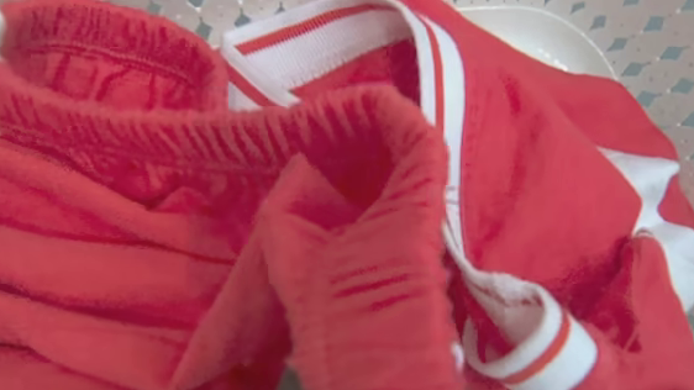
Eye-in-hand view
[request] Please report the distance between the lens and the spot at pixel <490, 152>. Give it in centimetres.
[reply] 14.9
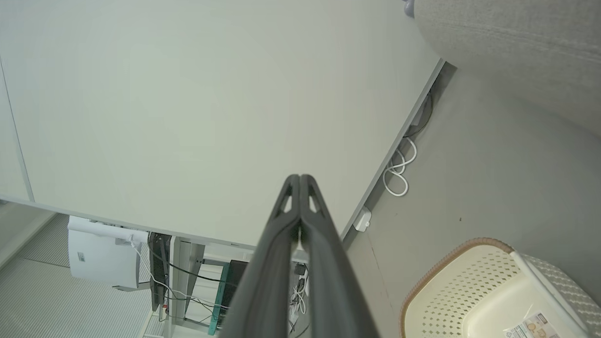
[request] Please report the distance between the lens and the spot at pixel <393, 248>. Give it in centimetres.
[reply] 77.6
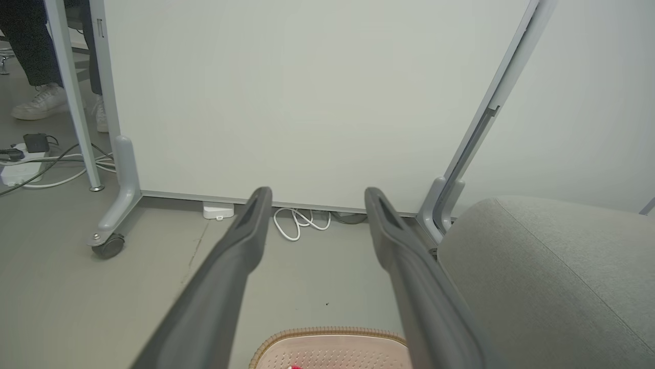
[request] Please report the distance between the lens and the spot at pixel <288, 278>. Give it in centimetres.
[reply] 65.6
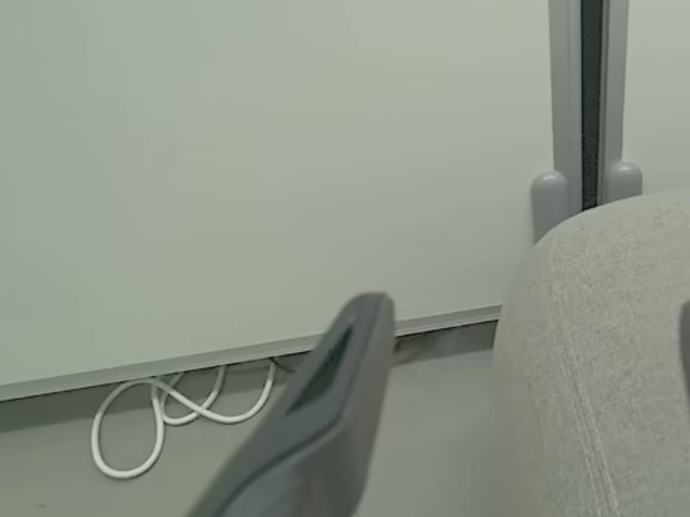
[request] Please report the distance between the lens and the spot at pixel <519, 174>. Give it in centimetres.
[reply] 72.8
